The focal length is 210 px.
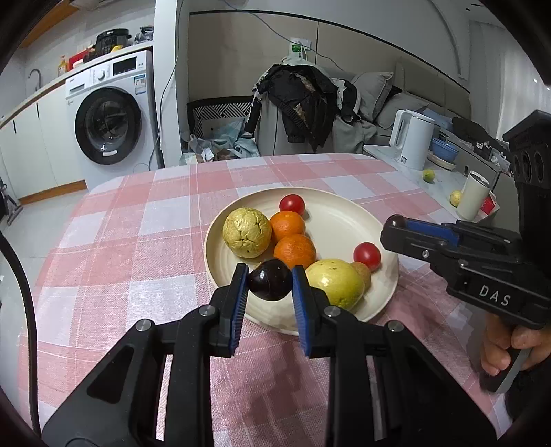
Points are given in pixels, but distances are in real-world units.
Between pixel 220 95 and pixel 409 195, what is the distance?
153.2 centimetres

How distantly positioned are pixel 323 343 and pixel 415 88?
238.2 centimetres

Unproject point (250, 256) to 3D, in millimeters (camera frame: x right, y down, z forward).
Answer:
(-18, 38, 195)

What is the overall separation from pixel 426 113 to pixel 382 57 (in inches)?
26.29

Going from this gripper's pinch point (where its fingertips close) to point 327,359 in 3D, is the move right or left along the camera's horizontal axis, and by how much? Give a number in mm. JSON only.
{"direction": "right", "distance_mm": 45}

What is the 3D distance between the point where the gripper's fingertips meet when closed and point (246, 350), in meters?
0.073

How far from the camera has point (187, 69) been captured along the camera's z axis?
1189 mm

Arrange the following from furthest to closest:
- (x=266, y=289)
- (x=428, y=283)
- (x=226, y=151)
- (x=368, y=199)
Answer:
1. (x=226, y=151)
2. (x=368, y=199)
3. (x=428, y=283)
4. (x=266, y=289)

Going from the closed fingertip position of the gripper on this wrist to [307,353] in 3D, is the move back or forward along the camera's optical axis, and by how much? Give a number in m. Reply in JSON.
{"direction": "back", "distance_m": 0.062}

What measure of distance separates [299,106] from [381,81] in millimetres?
777

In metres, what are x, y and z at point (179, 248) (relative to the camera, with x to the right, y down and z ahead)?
(-0.101, 0.038, 0.220)

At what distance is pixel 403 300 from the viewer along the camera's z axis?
17.1 centimetres

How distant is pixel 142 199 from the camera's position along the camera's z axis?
29.3 centimetres

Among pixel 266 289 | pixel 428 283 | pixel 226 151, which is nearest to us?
pixel 266 289

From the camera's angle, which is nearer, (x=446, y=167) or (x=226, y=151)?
(x=446, y=167)

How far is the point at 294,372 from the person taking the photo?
0.124 m

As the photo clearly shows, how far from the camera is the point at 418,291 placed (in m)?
0.177

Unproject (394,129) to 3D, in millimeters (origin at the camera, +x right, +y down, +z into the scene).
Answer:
(465, -320, 648)

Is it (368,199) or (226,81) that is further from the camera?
(226,81)

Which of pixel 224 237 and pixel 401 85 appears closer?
pixel 224 237

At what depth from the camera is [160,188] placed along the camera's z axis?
0.320 metres

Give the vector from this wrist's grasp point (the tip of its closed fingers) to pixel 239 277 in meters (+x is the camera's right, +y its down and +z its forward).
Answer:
(-0.016, -0.002, -0.025)

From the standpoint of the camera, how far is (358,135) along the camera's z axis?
3.345 feet

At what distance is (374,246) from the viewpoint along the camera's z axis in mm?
193

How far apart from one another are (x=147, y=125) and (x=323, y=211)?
1109 millimetres

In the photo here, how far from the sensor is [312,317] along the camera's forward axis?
7.8 centimetres

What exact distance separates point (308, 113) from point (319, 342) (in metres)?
0.950
